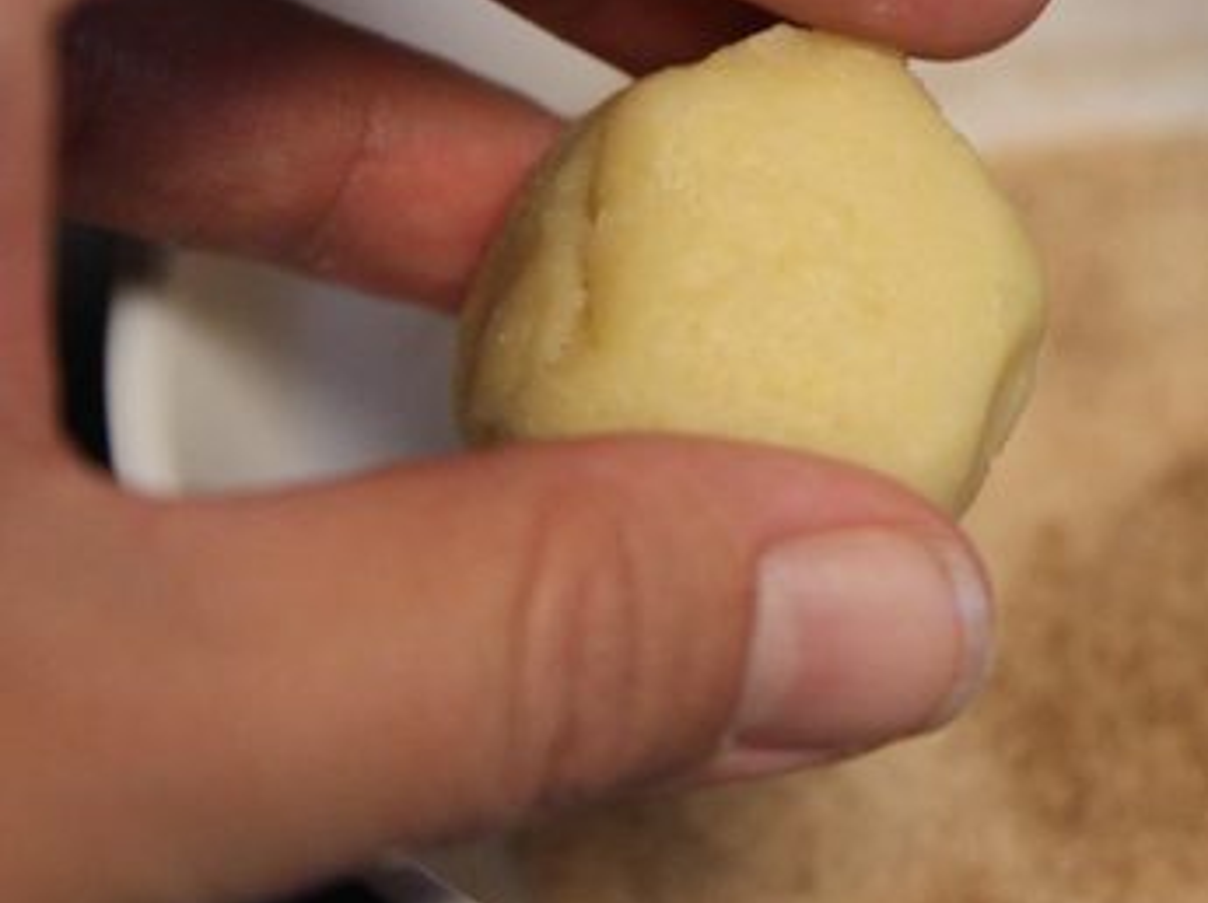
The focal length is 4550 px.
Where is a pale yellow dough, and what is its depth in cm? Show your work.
Location: (761, 274)
Opposite edges: (481, 267), (1034, 274)
Span in the image = sqrt((1034 - 481)^2 + (274 - 267)^2) = 553 px
True span ≈ 3.4 cm
Distance from the camera = focal length * true span / span in the image = 4550 * 3.4 / 553 = 28.0 cm
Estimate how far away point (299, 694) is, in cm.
23.1
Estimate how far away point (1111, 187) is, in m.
0.367
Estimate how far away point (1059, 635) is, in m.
0.332
